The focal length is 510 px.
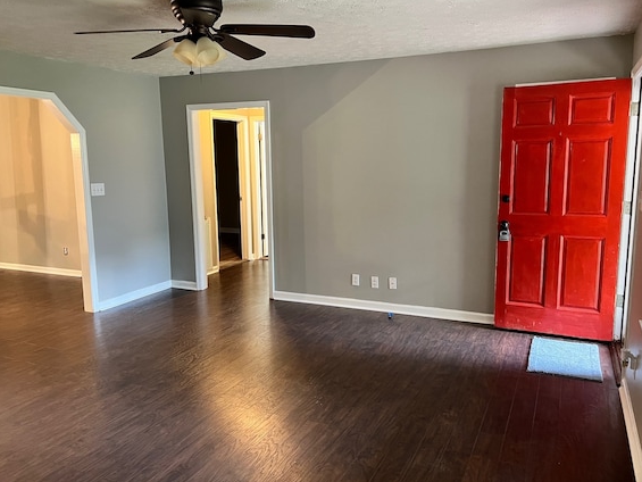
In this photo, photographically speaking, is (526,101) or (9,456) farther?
(526,101)

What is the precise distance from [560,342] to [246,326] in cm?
263

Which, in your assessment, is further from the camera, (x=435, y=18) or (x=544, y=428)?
(x=435, y=18)

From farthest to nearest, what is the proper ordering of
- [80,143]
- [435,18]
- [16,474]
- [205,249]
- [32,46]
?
[205,249] → [80,143] → [32,46] → [435,18] → [16,474]

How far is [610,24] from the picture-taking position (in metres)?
3.58

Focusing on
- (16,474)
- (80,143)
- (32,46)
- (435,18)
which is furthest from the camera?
(80,143)

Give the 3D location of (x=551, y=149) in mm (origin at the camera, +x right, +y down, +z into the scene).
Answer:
(1819, -722, 4092)

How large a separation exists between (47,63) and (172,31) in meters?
2.36

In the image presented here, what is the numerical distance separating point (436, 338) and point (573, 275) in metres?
1.18

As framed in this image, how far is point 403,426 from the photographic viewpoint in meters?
2.86

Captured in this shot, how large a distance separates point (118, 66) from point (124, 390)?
3182mm

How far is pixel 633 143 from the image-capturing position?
3891 millimetres

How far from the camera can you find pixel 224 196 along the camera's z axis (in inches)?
377

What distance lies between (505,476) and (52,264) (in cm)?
638

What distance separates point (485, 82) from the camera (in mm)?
4340

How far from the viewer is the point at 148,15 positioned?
319 cm

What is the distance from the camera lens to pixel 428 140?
4.59 meters

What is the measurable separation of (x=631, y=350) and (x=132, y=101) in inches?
195

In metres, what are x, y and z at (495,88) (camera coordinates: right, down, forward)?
(1.46, -1.28, 4.31)

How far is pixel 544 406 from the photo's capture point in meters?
3.08

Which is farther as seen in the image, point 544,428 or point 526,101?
point 526,101

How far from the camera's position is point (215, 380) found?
3473mm

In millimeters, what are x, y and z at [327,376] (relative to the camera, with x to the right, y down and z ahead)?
(45, 937, 3522)
